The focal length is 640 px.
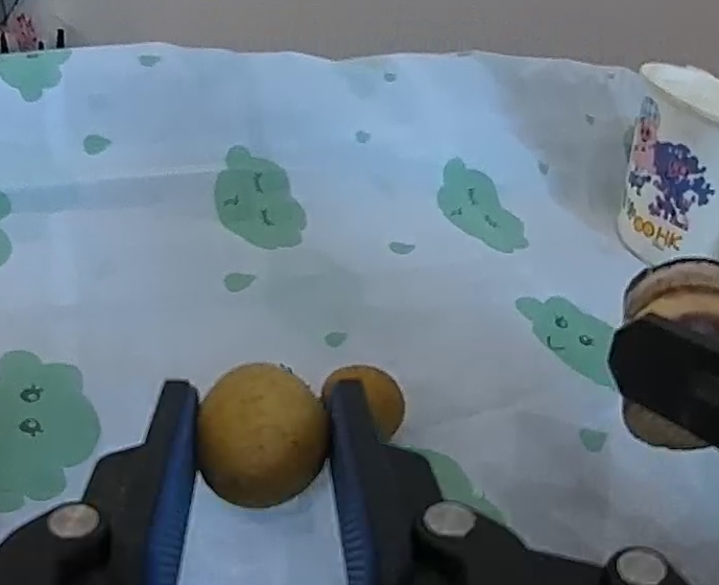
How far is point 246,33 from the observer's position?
1316 mm

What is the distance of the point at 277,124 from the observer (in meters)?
0.328

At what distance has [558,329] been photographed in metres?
0.267

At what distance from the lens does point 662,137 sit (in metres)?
0.296

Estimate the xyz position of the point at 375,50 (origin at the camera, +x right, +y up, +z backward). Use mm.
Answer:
(42, 498, -1260)

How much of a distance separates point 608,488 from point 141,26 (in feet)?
4.902

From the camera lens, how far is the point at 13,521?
6.17 inches

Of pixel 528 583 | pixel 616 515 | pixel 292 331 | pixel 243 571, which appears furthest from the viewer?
pixel 292 331

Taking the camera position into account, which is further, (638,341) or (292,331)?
(292,331)

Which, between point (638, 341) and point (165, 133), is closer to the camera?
point (638, 341)

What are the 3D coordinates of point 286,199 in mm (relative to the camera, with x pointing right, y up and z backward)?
(-37, 47, -319)

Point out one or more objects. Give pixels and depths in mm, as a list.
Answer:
- round yellow-brown fruit [263, 449]: 105 mm

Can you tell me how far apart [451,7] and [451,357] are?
43.36 inches

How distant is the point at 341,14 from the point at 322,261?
1.103 metres

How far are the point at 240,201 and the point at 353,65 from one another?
0.380 ft

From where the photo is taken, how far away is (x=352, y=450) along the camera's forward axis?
0.323ft

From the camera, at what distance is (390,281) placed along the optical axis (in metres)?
0.283

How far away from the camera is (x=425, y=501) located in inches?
3.52
